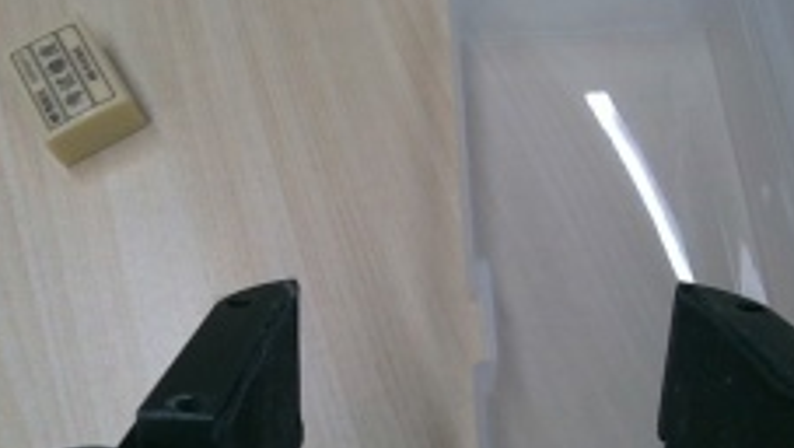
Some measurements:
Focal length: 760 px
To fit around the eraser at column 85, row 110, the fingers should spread 20 mm.
